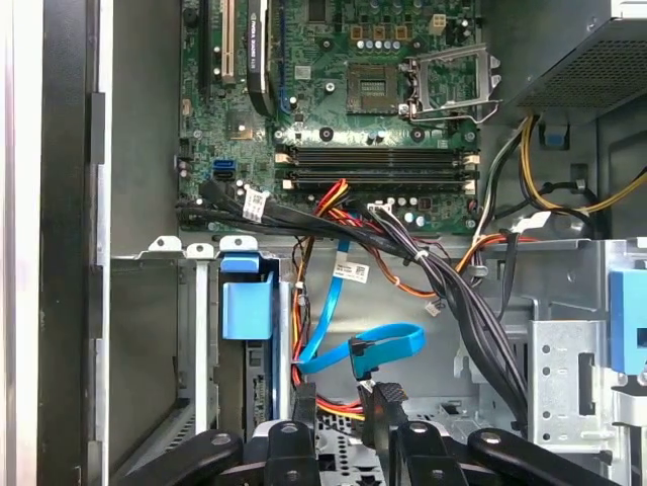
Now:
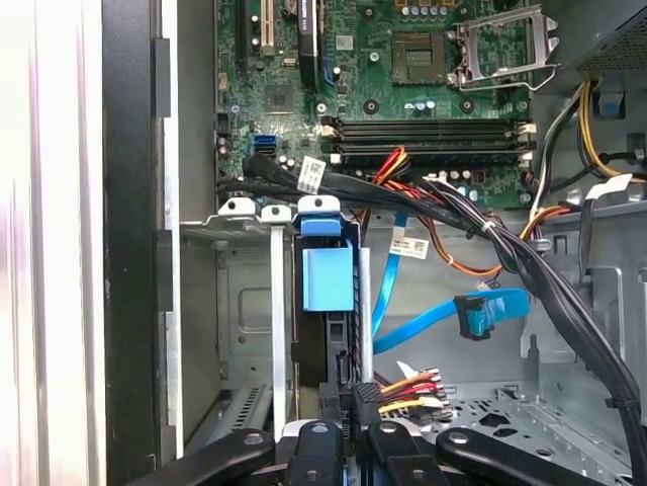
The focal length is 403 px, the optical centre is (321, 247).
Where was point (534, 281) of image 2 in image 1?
[458, 309]
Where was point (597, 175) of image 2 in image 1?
[536, 206]
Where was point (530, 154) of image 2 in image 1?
[472, 184]
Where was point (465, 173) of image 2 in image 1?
[412, 200]
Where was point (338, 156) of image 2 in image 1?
[289, 183]
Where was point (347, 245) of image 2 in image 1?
[267, 279]
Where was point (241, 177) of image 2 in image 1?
[199, 200]
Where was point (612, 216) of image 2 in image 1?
[533, 250]
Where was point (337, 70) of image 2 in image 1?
[293, 99]
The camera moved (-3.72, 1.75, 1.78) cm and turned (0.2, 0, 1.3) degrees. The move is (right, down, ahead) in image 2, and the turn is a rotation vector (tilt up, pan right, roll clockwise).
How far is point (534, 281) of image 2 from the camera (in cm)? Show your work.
Match in image 1: (458, 309)
Lens distortion: small
Corrected for the turn = (458, 309) rotated by (-0.2, 0, -1.3) degrees = (459, 307)
Disparity in x = 459 − 534 = -75 px
Pixels from centre = 459 − 321 = 138 px
Depth = (focal length × move right − pixels from centre × move ahead) ÷ disparity = (403 × (-3.72) − 138 × 1.78) ÷ (-75) = (-1499.16 − 245.64) ÷ (-75) = -1744.8 ÷ (-75) = 23.3 cm
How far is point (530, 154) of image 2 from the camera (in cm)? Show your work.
Match in image 1: (472, 184)
Lens distortion: small
Corrected for the turn = (472, 184) rotated by (-0.2, 0, -1.3) degrees = (470, 182)
Disparity in x = 470 − 530 = -60 px
Pixels from centre = 470 − 321 = 149 px
Depth = (focal length × move right − pixels from centre × move ahead) ÷ disparity = (403 × (-3.72) − 149 × 1.78) ÷ (-60) = (-1499.16 − 265.22) ÷ (-60) = -1764.38 ÷ (-60) = 29.4 cm
